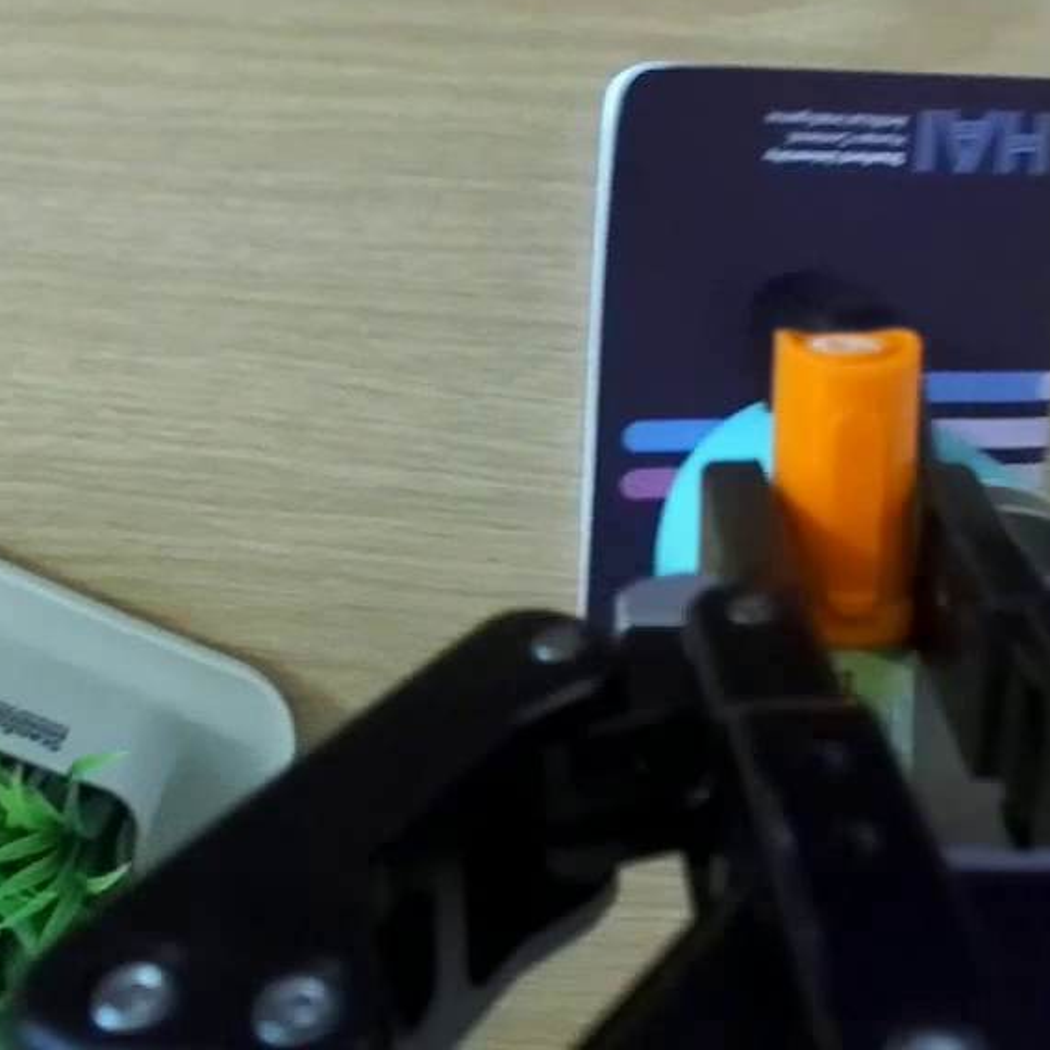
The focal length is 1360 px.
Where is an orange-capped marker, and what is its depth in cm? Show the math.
Position in the image: (839, 371)
Opposite edges: (846, 332), (846, 647)
Apparent size = 647 - 332 = 315 px
True size ≈ 3.7 cm
Depth = focal length × true size / apparent size = 1360 × 3.7 / 315 = 16.0 cm
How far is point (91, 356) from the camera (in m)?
0.353
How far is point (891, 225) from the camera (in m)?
0.367
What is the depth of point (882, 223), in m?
0.367
